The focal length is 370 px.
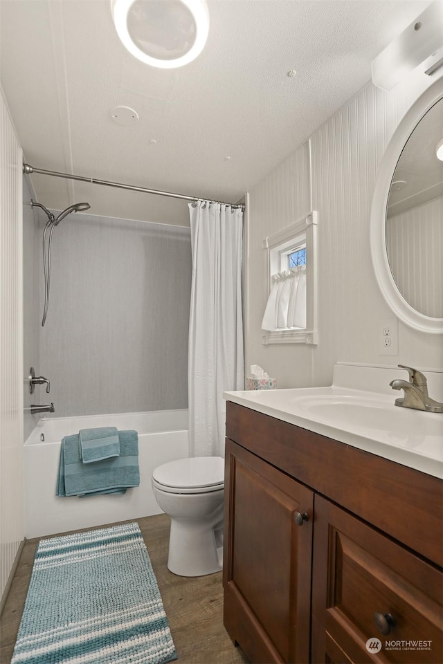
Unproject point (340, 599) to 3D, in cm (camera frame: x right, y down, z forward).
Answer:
(26, 58, 80)

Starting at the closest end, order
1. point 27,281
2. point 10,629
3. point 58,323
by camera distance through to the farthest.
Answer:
point 10,629
point 27,281
point 58,323

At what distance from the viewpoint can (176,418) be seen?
3.43 m

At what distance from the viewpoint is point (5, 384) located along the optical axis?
1703 mm

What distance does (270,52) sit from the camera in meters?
1.42

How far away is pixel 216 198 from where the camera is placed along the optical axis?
282cm

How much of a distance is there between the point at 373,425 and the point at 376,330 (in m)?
0.45

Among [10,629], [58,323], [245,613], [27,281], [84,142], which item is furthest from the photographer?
[58,323]

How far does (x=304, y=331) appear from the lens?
197cm

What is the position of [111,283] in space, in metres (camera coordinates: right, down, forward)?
(-0.98, -0.43, 3.31)

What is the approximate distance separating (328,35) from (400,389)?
4.18 ft

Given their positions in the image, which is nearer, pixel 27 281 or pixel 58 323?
pixel 27 281

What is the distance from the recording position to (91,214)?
3232 mm

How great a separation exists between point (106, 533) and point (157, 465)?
0.51m

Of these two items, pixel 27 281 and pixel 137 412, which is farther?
pixel 137 412

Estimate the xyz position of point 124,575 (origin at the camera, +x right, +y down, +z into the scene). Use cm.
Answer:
(-46, 117, 177)

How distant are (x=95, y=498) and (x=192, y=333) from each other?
1.23 meters

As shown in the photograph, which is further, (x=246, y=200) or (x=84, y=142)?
(x=246, y=200)

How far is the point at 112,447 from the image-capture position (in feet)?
7.76

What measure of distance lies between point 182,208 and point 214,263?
0.68 m

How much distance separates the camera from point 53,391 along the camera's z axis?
3074 millimetres

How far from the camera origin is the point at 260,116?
1802mm

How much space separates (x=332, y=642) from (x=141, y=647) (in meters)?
0.87
